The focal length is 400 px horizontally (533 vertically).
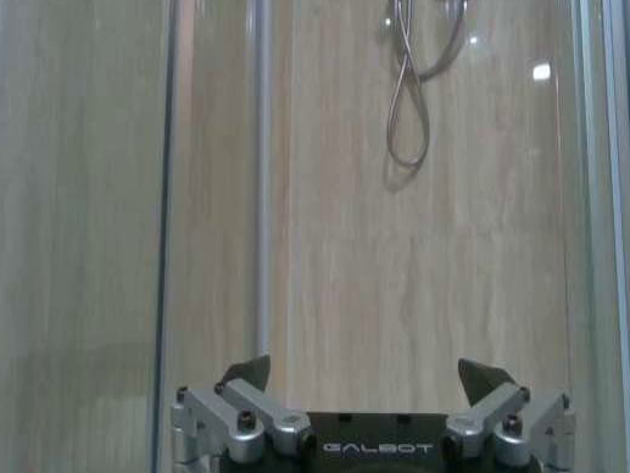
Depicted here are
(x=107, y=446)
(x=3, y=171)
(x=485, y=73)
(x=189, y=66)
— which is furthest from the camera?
(x=485, y=73)

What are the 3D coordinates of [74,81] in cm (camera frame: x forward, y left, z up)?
(67.4, 38.5, 18.8)

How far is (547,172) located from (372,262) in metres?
0.508

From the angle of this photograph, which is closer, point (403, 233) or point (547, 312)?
point (547, 312)

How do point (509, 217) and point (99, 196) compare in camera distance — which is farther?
point (509, 217)

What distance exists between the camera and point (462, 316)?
1051 mm

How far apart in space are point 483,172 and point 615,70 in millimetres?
491

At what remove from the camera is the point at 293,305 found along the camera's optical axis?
1.272 meters

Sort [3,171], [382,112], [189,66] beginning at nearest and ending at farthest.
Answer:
[189,66]
[3,171]
[382,112]

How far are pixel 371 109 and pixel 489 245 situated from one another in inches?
18.62

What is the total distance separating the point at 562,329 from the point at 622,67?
535 millimetres

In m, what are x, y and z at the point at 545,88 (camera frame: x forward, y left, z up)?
(1.020, -0.620, 0.299)

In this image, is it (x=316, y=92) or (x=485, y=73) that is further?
(x=316, y=92)

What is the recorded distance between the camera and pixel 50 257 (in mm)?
661

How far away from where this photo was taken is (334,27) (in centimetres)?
132.1

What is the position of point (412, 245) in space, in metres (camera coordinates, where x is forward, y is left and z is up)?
(1.131, -0.284, -0.019)

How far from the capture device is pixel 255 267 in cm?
42.7

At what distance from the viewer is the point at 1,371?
615mm

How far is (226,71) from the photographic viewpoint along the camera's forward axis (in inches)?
42.44

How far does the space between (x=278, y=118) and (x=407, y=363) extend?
691 millimetres

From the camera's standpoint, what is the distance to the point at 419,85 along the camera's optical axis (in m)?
1.172

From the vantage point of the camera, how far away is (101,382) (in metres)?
0.696
